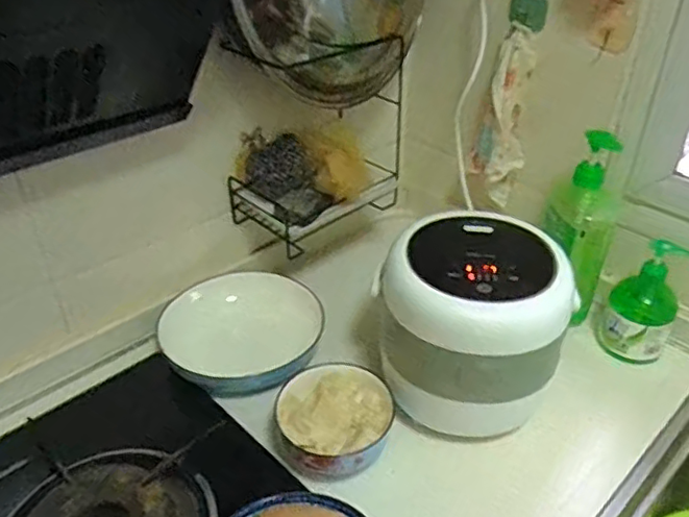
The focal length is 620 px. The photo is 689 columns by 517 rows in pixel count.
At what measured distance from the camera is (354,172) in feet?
2.669

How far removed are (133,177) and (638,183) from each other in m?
0.626

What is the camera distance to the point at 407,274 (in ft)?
2.040

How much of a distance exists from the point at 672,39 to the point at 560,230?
257mm

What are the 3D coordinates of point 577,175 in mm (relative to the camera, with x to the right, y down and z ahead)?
(296, -105, 775)

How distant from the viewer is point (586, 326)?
84.1cm

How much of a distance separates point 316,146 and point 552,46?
1.109 ft

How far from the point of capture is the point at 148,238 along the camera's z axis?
79.7 cm

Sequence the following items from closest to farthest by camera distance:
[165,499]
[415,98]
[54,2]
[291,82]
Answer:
1. [54,2]
2. [165,499]
3. [291,82]
4. [415,98]

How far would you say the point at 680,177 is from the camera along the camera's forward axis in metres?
0.756

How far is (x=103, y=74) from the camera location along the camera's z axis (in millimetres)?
563

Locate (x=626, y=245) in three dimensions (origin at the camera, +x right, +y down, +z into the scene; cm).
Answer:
(38.3, -1.8, 82.4)

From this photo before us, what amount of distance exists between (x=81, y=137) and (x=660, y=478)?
2.317ft

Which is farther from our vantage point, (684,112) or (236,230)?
(236,230)

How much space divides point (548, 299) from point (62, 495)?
1.635ft

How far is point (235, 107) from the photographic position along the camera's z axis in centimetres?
79.7

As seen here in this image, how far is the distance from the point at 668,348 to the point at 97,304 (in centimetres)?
73.7

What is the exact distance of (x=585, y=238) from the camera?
764mm

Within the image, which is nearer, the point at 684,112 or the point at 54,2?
the point at 54,2

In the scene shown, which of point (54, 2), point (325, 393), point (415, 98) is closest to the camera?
point (54, 2)

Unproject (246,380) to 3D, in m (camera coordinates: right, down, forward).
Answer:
(-0.112, 0.141, 0.725)

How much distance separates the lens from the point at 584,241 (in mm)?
764

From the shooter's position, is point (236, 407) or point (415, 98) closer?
point (236, 407)
